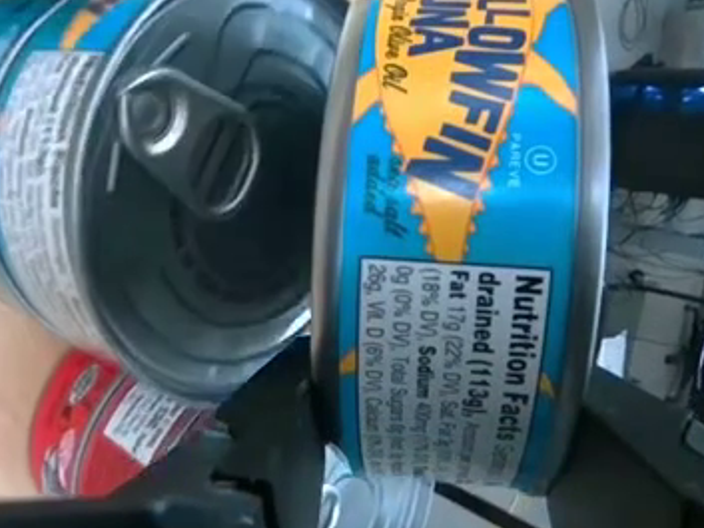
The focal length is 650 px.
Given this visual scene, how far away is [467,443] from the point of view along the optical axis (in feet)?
0.285

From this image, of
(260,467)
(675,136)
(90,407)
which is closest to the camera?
(260,467)

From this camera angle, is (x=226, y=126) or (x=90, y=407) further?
(x=90, y=407)

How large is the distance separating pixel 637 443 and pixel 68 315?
9.4 centimetres

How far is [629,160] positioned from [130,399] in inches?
107.30

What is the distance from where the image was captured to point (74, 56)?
0.345ft

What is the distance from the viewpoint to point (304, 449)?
0.260ft

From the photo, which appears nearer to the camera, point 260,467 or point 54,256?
point 260,467

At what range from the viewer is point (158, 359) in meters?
0.118

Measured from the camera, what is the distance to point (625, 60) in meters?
2.688

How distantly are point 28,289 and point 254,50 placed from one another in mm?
60

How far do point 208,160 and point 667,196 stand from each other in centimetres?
286.5

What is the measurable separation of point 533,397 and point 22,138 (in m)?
0.090

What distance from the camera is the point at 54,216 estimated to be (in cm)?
10.5

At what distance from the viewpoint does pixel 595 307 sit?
0.076 metres

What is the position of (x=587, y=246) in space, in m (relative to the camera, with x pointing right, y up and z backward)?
(0.027, 0.002, -0.074)

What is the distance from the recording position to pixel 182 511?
0.138ft

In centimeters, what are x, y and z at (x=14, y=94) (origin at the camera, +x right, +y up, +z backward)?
(-5.7, 2.9, -11.1)

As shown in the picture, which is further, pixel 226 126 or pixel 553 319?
pixel 226 126

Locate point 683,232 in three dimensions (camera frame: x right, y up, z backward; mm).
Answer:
(1432, 138, -2793)

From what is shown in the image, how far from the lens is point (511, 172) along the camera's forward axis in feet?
0.246

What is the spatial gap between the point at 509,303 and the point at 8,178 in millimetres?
86

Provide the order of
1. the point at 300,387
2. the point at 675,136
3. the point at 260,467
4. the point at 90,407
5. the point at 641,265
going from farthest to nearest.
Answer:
the point at 641,265
the point at 675,136
the point at 90,407
the point at 300,387
the point at 260,467
